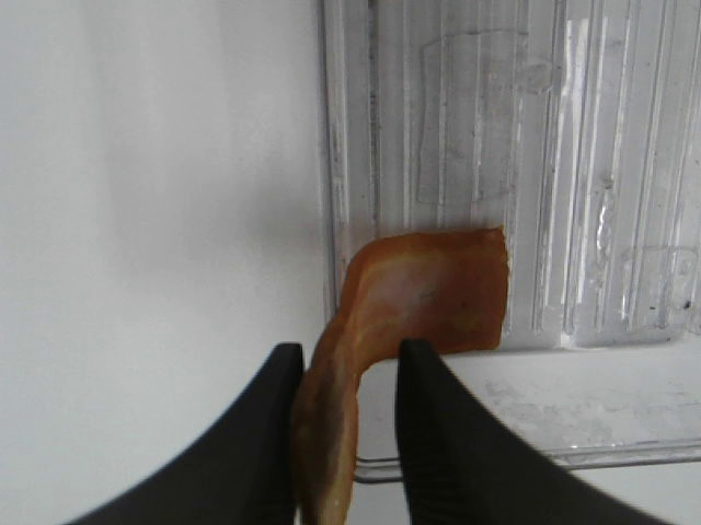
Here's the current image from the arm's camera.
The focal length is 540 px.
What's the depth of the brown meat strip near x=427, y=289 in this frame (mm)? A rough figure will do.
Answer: The distance between the lens and the brown meat strip near x=427, y=289 is 176mm.
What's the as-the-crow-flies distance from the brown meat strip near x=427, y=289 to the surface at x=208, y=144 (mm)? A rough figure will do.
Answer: The vector from the brown meat strip near x=427, y=289 to the surface at x=208, y=144 has a length of 83mm.
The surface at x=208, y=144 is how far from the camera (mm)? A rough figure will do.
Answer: The surface at x=208, y=144 has a depth from the camera of 164mm.
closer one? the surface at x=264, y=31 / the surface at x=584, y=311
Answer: Out of the surface at x=264, y=31 and the surface at x=584, y=311, closest to the camera is the surface at x=264, y=31.
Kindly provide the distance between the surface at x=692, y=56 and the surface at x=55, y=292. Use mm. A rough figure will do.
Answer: The estimated distance from the surface at x=55, y=292 to the surface at x=692, y=56 is 211mm.
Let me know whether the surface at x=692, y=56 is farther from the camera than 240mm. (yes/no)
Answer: no
